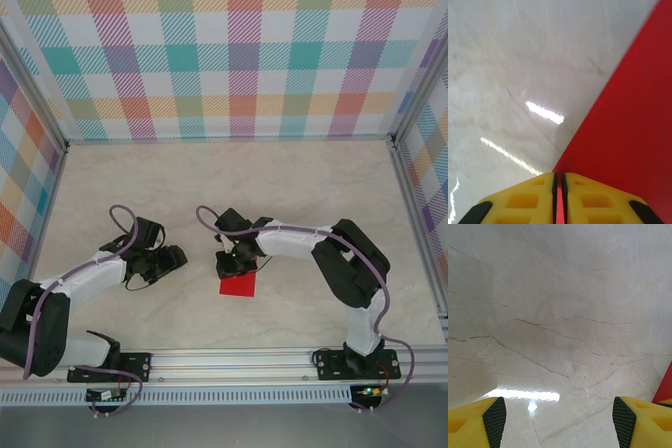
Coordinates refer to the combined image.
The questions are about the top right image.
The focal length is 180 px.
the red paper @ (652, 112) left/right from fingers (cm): right by 3.3
